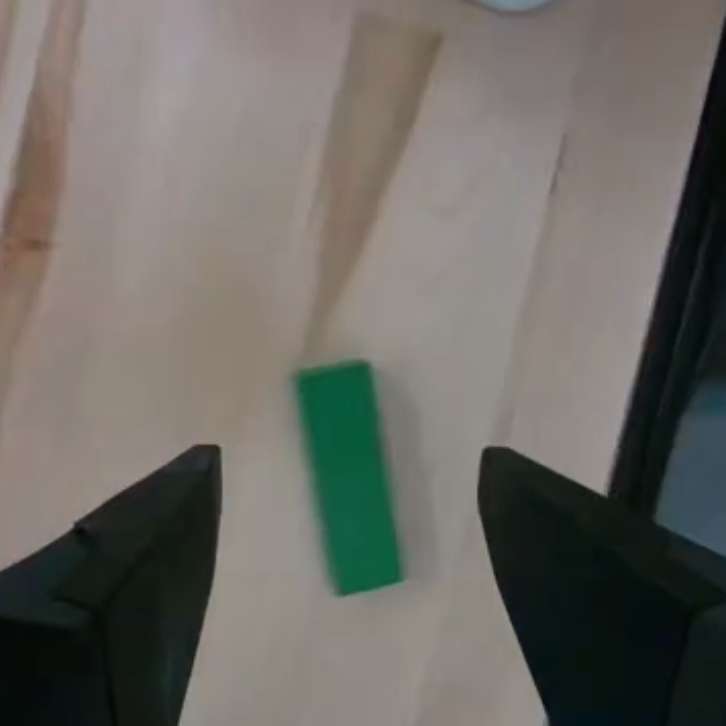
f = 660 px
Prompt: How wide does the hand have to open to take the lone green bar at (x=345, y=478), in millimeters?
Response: Approximately 26 mm

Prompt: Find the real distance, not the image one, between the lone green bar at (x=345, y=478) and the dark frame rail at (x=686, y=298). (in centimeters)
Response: Approximately 15.2 cm

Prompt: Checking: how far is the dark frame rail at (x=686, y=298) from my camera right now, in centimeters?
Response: Approximately 25.4 cm

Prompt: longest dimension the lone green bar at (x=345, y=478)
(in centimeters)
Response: Approximately 7.8 cm

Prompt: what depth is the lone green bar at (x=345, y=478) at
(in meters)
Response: Approximately 0.222 m

